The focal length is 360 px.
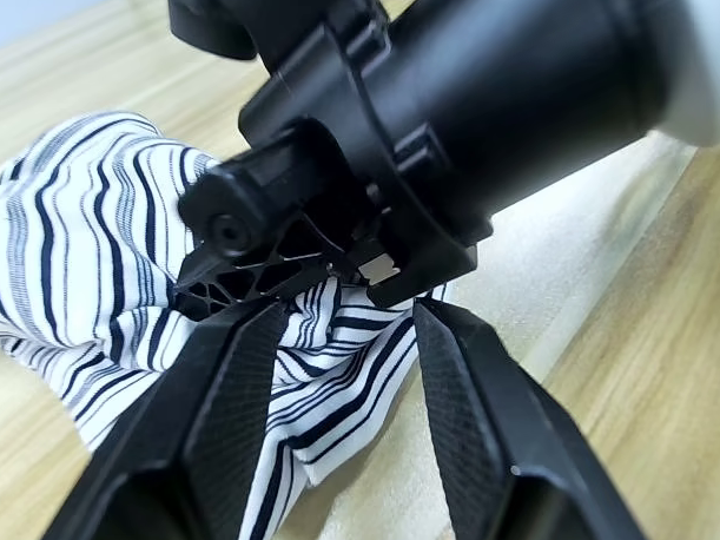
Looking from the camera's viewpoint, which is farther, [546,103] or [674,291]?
[674,291]

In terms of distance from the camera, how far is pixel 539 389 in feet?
0.198

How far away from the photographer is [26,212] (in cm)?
13.1

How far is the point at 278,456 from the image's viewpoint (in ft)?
0.369

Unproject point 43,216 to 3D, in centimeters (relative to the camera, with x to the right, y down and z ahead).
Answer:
(-11.7, -2.0, 13.1)

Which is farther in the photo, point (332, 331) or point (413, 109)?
point (332, 331)

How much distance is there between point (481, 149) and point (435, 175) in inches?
0.41

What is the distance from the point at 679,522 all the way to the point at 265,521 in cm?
12.7

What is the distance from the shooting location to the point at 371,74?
7.9cm

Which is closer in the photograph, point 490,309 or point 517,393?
point 517,393

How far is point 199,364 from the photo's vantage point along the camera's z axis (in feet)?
0.208

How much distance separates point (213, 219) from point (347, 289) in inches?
2.37

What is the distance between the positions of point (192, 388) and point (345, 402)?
77 mm

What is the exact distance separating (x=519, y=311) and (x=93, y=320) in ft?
0.561

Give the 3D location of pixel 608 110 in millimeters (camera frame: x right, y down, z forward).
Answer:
(46, -29, 68)

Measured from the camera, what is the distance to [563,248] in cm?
17.8

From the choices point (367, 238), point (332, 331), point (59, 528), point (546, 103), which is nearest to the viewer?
point (59, 528)

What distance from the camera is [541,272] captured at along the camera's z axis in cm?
17.1

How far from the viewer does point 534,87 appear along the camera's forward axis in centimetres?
6.9

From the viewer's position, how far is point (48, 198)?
135 millimetres

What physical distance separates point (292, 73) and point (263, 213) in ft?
0.114

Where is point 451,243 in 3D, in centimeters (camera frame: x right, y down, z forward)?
(2.2, -0.6, 8.6)

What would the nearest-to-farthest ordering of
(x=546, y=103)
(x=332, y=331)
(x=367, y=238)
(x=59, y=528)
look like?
(x=59, y=528)
(x=546, y=103)
(x=367, y=238)
(x=332, y=331)
